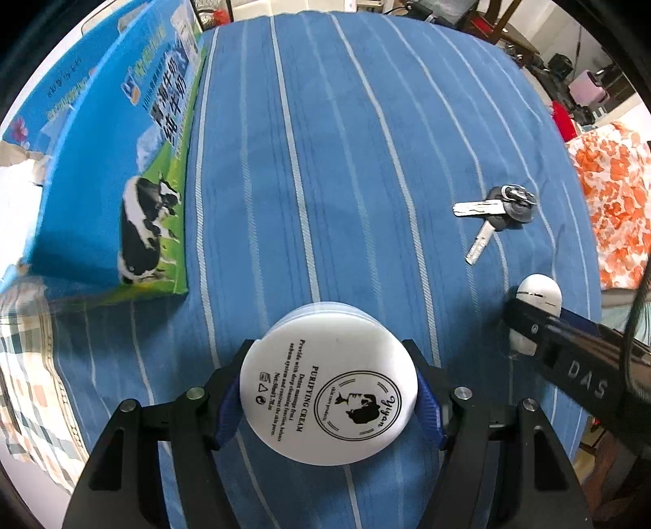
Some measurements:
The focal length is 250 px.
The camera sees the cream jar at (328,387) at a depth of 0.078 m.
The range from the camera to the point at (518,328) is 0.120 m.
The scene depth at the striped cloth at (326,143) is 0.157 m.
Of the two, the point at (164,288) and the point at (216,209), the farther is the point at (216,209).
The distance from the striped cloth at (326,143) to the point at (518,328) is 0.177 m.
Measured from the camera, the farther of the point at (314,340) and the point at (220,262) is the point at (220,262).
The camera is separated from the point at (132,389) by 0.129 m.
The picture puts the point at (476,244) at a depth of 0.148 m.
